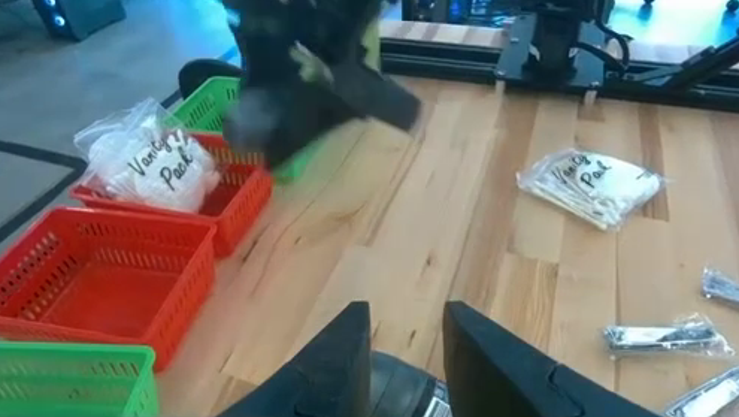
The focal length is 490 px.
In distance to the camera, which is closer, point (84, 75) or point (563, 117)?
point (563, 117)

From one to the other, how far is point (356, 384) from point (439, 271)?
1.092 feet

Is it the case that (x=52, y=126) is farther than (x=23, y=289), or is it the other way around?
(x=52, y=126)

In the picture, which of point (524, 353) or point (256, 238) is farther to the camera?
point (256, 238)

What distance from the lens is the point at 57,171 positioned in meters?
2.071

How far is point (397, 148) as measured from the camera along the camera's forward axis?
53.7cm

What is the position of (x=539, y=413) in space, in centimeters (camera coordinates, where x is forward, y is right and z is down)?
(5.9, 2.1, 2.6)

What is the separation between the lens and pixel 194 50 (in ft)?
9.876

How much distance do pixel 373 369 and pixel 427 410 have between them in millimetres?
39

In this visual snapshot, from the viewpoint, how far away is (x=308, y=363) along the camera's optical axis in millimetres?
72

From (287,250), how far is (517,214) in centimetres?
21.1

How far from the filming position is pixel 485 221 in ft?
1.440

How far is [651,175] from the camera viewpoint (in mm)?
443

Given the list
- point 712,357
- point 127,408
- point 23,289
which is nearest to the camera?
point 127,408

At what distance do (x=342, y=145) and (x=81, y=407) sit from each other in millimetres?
350

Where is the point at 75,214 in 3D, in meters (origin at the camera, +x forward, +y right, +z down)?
(0.394, -0.241, 0.005)

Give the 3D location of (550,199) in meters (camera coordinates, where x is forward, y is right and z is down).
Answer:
(0.454, 0.169, -0.008)

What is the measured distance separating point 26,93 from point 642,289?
3197mm

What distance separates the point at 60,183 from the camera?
6.563ft

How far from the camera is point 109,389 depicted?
1.009 feet

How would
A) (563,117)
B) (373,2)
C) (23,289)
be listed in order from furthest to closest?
(563,117) > (23,289) > (373,2)

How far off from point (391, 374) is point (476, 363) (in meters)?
0.218

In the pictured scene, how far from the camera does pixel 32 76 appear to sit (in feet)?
9.275
